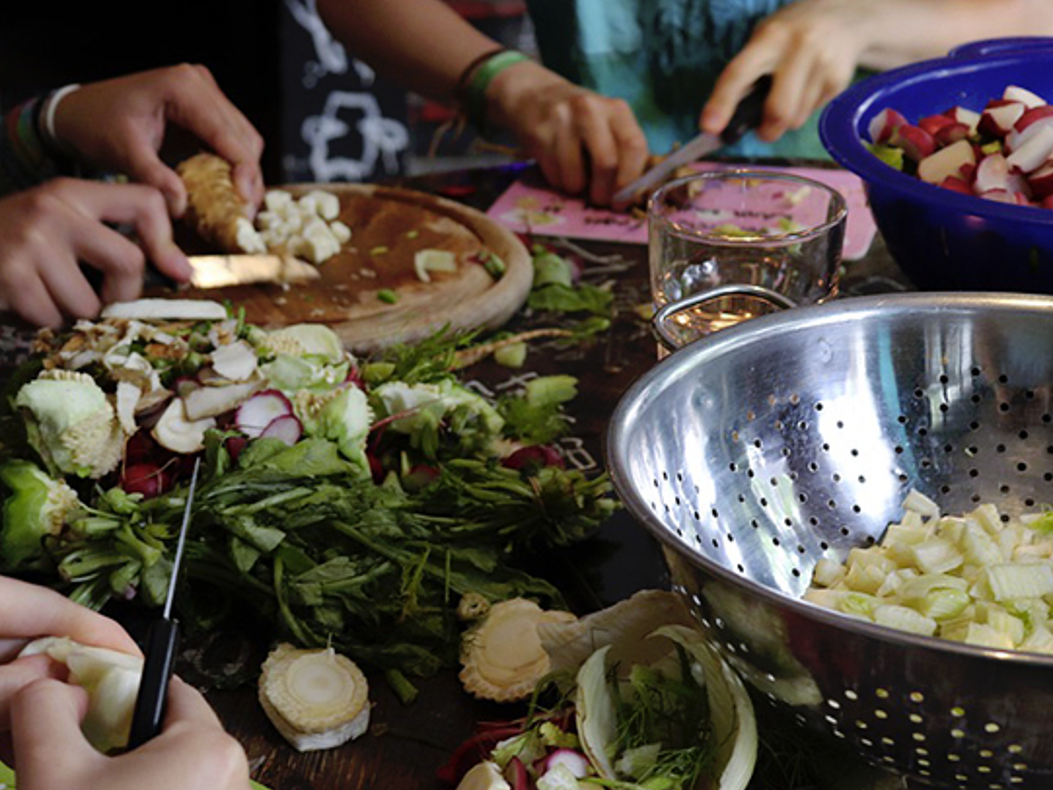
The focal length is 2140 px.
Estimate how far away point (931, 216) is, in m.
1.106
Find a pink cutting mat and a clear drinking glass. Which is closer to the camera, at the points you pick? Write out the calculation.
Pink cutting mat: at (629, 226), depth ≈ 139.5 cm
Clear drinking glass: at (740, 250), depth ≈ 107.4 cm
Compare the depths: 107.4 < 139.5
Answer: clear drinking glass
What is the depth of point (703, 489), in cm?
91.4
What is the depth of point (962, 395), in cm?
95.8
